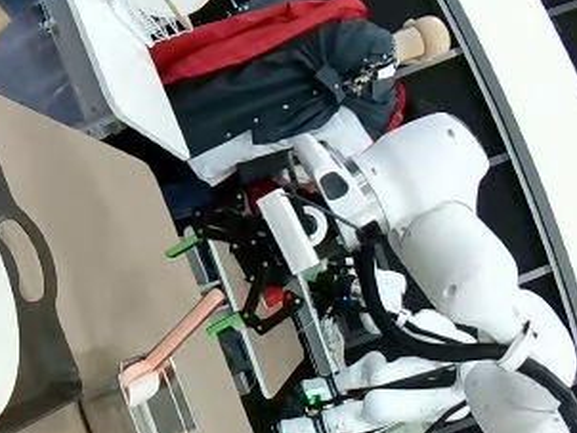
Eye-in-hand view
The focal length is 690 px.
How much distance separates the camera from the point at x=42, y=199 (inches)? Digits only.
29.8
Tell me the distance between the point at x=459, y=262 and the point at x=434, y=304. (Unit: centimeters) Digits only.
5.6
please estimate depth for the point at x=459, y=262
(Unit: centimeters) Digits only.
68.8
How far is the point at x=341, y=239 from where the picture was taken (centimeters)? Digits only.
68.9
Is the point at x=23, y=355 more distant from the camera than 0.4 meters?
yes
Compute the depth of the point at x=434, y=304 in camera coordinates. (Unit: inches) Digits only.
28.1
